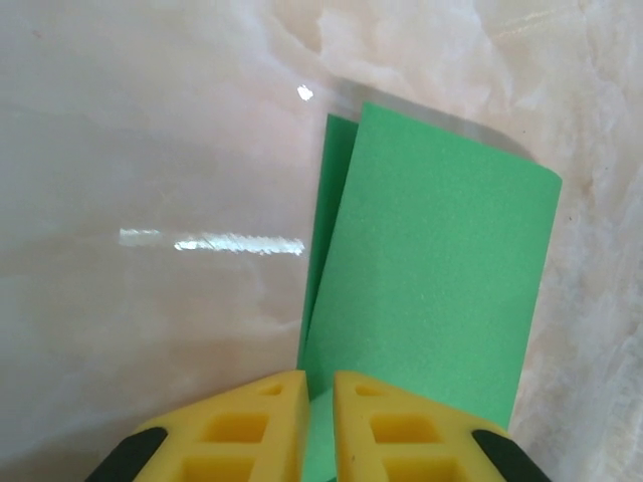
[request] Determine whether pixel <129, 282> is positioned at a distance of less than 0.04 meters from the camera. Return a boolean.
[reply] False
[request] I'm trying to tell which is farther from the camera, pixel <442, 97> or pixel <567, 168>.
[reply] Pixel <567, 168>.
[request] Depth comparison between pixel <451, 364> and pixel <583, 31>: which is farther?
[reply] Pixel <583, 31>.
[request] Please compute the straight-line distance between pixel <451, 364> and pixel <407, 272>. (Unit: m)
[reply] Approximately 0.038 meters.
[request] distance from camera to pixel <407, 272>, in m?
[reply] Approximately 0.109 meters.
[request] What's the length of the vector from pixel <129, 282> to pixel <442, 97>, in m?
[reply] Approximately 0.094 meters.
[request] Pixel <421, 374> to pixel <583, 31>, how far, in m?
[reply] Approximately 0.149 meters.
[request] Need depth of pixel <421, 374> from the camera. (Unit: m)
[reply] Approximately 0.116 meters.
